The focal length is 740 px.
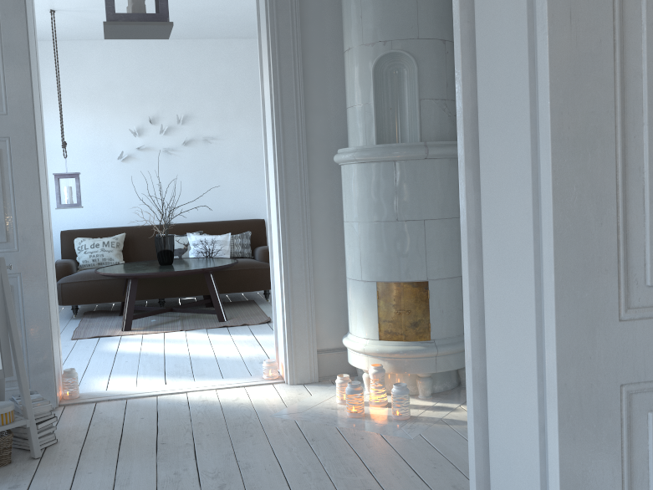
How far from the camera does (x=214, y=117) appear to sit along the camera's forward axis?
26.6 feet

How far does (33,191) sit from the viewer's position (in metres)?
3.91

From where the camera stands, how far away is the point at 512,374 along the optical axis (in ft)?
4.80

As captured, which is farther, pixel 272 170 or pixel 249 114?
pixel 249 114

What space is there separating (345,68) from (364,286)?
1.20 m

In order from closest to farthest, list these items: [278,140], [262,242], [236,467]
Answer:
1. [236,467]
2. [278,140]
3. [262,242]

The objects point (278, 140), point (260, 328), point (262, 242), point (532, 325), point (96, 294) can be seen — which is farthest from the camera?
point (262, 242)

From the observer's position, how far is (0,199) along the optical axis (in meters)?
3.85

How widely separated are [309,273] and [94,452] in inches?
62.0

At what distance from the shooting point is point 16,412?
3.40 meters

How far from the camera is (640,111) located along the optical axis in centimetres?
129

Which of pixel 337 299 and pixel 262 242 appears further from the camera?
pixel 262 242

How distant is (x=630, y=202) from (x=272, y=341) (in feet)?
14.7

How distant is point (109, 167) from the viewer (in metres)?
7.88

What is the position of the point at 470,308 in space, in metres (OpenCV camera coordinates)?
(0.31, 0.14, 1.62)

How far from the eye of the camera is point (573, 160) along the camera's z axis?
4.13ft

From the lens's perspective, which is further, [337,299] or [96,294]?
[96,294]

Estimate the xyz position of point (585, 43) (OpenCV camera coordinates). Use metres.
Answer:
(0.43, -0.34, 1.25)

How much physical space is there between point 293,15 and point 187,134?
407cm

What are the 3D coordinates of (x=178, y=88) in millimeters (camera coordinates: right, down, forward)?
(-1601, -1696, 7986)

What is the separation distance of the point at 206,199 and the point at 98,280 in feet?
5.39

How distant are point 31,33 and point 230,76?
4176 mm

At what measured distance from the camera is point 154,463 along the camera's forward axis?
3.15 m
